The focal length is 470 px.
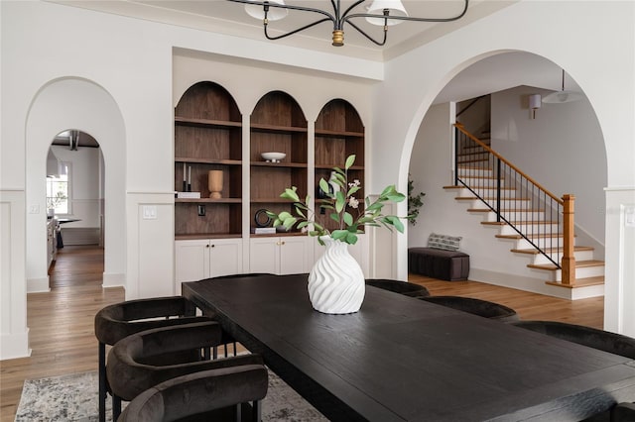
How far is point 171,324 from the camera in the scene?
215cm

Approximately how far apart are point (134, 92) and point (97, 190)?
11.6m

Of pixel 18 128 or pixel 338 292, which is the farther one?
pixel 18 128

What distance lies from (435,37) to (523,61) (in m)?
1.72

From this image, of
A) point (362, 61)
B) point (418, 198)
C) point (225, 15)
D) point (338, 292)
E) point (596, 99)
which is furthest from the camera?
point (418, 198)

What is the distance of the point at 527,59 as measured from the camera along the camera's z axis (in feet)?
18.5

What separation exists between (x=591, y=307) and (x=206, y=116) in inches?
191

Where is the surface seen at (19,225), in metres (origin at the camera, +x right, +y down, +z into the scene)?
(-2.30, 0.11, 3.66)

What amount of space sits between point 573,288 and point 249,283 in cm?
472

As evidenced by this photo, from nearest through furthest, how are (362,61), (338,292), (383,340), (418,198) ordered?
(383,340) → (338,292) → (362,61) → (418,198)

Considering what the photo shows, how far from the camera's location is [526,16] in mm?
3721

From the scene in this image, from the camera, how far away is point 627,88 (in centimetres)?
300

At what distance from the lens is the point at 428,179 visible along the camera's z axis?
8305 mm

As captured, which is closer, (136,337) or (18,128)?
(136,337)

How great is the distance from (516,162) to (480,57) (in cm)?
496

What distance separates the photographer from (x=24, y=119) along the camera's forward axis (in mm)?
3705

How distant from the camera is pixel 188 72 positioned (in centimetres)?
466

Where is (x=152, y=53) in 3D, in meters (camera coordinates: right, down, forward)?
(-1.49, -1.41, 4.26)

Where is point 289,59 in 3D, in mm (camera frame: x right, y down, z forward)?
(-293, -1568, 4906)

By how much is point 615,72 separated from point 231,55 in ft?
10.6

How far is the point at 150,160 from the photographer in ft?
13.9

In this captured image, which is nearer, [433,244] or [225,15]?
[225,15]

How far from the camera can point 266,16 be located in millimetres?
2344
